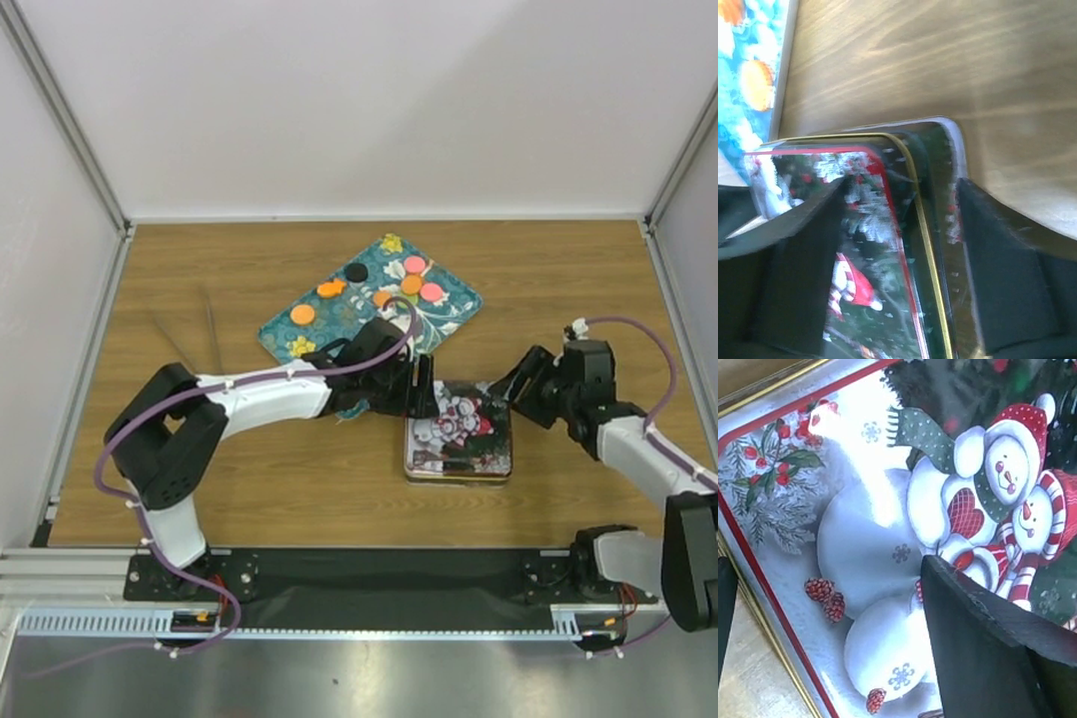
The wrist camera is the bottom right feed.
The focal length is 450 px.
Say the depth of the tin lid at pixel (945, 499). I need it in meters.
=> Depth: 0.148 meters.
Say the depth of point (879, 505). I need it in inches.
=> Approximately 5.3 inches.
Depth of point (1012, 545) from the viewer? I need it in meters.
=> 0.174 meters.
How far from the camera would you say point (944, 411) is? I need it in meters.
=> Around 0.138 meters.
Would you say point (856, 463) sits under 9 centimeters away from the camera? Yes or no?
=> No.
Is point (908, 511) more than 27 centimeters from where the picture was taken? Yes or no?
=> No.
